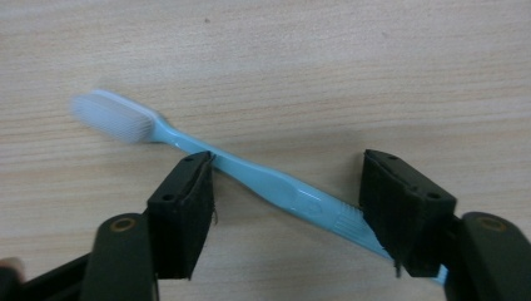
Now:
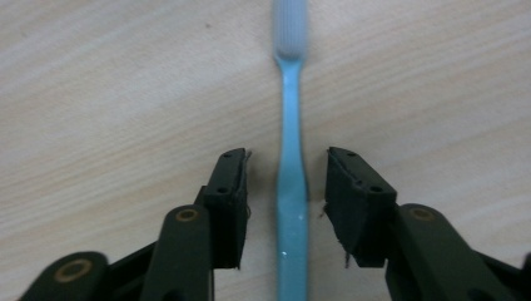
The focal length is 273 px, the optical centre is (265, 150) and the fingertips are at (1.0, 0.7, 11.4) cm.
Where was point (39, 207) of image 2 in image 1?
out of view
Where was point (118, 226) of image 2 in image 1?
[57, 197]
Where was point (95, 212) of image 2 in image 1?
[36, 177]
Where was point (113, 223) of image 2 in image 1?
[52, 193]
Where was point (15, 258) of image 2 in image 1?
out of view
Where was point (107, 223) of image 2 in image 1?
[45, 192]
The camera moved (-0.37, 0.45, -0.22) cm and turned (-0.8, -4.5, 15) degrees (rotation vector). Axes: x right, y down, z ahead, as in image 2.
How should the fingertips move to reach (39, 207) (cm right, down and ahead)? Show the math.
Match in image 1: out of view, so can't triangulate
Estimated depth ≈ 12.0 cm
Right of the camera ≈ -10.1 cm
Down from the camera ≈ 2.5 cm
From the fingertips = (right, down, depth) − fingertips = (-10.1, 2.5, 12.0) − (1.0, 0.7, 11.4) = (-11.1, 1.8, 0.6) cm
Between the fingers? no
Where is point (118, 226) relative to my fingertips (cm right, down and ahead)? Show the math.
Match in image 1: (57, 197)
Lens distortion: small
Corrected for the turn = (57, 197) rotated by (0.8, 4.5, -15) degrees = (107, 237)
Shift in x = 107 − 118 = -11 px
Pixels from centre = 107 − 265 = -158 px
Depth = (focal length × move right − pixels from centre × move ahead) / shift = (273 × (-0.37) − (-158) × (-0.22)) / (-11) = (-101.01 − 34.76) / (-11) = -135.77 / (-11) = 12.3 cm
Right of the camera = (x − centre x) × depth / focal length = (118 − 265) × 12.3 / 273 = -6.6 cm
Down from the camera = (y − centre y) × depth / focal length = (226 − 150) × 12.3 / 273 = 3.4 cm
From the fingertips = (right, down, depth) − fingertips = (-6.6, 3.4, 12.3) − (1.0, 0.7, 11.4) = (-7.6, 2.7, 0.9) cm
Between the fingers? no
